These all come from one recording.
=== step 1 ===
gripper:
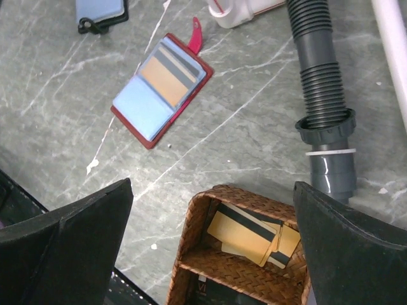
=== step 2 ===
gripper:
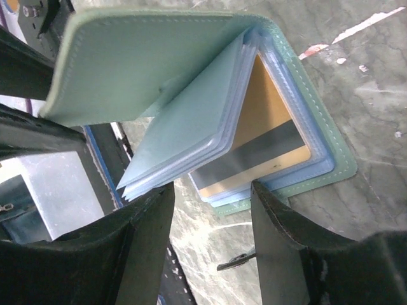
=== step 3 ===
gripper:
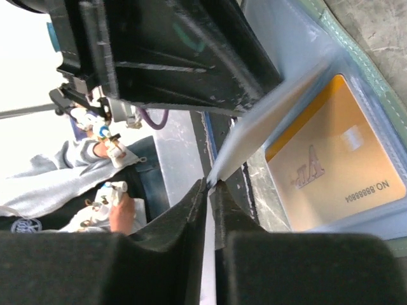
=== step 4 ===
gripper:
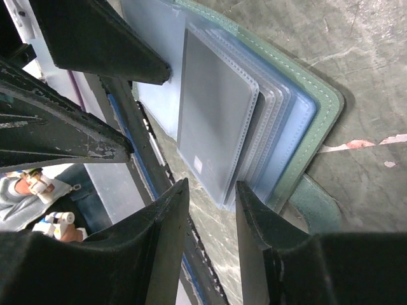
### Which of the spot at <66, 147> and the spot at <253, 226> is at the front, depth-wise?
the spot at <253, 226>

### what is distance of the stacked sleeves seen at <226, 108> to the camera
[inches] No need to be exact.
5 inches

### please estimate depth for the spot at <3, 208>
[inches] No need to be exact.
39 inches

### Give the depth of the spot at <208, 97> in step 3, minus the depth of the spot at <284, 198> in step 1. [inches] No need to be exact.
-9 inches

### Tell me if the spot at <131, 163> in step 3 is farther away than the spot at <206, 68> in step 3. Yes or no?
yes

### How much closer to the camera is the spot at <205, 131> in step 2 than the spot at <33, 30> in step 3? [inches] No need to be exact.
94 inches

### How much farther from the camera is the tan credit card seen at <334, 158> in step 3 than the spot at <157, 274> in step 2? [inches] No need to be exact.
1 inch

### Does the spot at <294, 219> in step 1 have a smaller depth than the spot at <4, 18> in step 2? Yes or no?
yes

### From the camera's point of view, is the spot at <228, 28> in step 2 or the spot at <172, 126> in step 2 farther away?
the spot at <172, 126> in step 2

